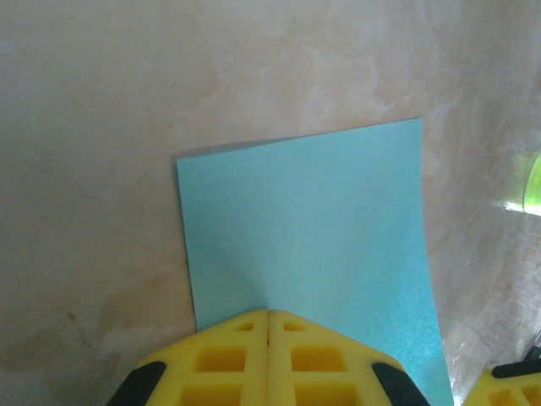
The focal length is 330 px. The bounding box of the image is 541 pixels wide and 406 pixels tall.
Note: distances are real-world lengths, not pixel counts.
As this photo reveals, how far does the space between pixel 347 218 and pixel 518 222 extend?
0.214 m

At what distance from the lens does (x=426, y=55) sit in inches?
4.58

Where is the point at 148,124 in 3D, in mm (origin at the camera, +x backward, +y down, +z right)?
(-62, -15, -22)

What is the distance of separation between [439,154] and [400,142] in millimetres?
33

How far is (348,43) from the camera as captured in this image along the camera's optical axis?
9.1 centimetres

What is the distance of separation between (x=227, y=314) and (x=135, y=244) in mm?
32

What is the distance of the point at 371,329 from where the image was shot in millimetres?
134

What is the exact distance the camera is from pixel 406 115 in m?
0.117

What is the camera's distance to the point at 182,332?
7.8 cm

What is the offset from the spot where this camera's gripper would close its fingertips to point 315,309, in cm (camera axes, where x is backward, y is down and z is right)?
(-1.5, -0.1, 1.6)

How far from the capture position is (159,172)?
6.6cm

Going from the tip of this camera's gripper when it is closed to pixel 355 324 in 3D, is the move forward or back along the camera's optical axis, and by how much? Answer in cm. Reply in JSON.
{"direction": "forward", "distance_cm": 3.2}

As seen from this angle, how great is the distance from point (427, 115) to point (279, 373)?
11.0 cm

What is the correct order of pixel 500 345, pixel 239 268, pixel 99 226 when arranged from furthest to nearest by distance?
1. pixel 500 345
2. pixel 239 268
3. pixel 99 226

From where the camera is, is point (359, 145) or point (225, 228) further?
point (359, 145)

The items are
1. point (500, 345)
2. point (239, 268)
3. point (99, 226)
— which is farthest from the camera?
point (500, 345)

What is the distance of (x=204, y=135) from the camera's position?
0.230 ft

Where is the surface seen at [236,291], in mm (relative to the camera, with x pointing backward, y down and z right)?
(-85, 22, -7)

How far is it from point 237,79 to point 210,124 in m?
0.012

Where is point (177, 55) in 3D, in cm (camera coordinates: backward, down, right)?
(-6.3, -2.9, -1.7)

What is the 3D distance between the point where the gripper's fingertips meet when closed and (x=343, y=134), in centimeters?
6.0

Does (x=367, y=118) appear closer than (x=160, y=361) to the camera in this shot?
No

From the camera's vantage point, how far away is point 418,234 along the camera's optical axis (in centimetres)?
14.3

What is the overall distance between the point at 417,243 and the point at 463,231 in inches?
2.11

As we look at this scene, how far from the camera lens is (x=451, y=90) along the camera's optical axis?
134 mm

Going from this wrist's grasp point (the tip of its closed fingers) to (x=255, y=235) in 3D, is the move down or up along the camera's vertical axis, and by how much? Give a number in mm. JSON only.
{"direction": "up", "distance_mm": 27}

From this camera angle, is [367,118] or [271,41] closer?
[271,41]
